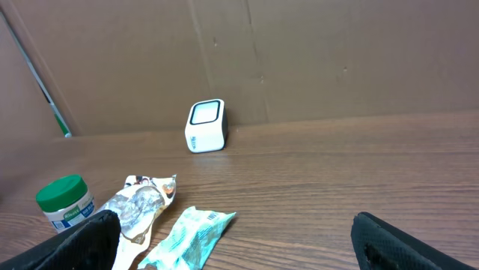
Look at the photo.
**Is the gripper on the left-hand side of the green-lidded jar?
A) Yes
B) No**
B) No

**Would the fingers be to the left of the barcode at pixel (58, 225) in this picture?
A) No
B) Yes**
A) No

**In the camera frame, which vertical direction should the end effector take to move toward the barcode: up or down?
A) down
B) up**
A) down

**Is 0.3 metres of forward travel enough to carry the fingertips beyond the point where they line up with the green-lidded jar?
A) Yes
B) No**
A) Yes

